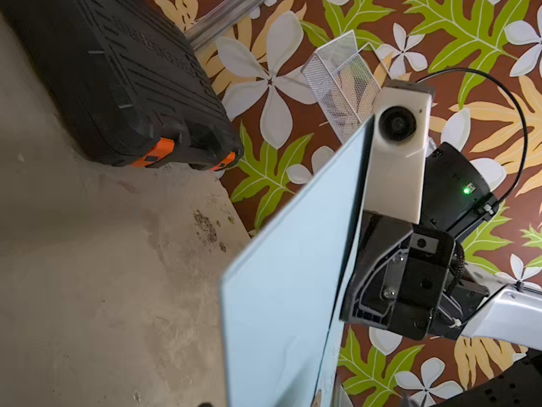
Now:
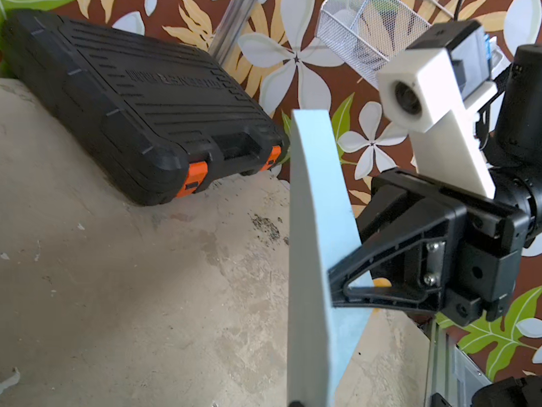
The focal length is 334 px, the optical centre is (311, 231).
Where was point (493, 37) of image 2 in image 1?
[431, 136]
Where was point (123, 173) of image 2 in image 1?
[86, 119]
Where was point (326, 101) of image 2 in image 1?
[287, 129]
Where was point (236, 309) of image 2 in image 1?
[168, 300]
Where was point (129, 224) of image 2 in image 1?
[75, 174]
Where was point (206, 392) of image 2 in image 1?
[129, 379]
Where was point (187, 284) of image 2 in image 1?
[125, 259]
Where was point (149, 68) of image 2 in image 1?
[133, 24]
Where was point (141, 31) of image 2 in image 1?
out of view
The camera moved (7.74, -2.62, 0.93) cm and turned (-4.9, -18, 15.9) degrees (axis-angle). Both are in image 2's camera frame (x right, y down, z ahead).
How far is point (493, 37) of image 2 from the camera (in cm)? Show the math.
Same point in image 1: (431, 136)
Lens distortion: small, but non-square pixels can throw off triangulation
Estimated depth ~ 56.4 cm
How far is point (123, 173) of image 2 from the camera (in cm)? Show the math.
Same point in image 1: (86, 119)
Lens distortion: small, but non-square pixels can throw off triangulation
Estimated depth ~ 39.6 cm
